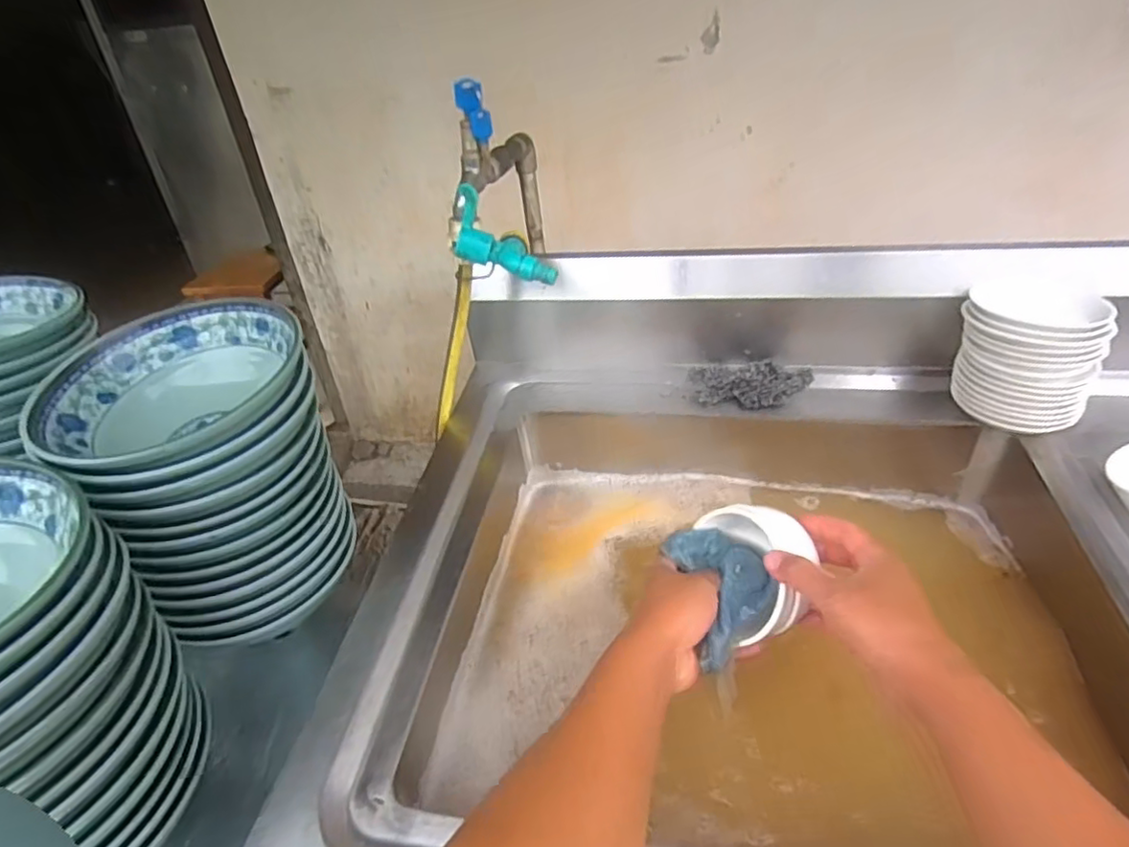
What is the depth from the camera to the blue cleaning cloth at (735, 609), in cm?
51.9
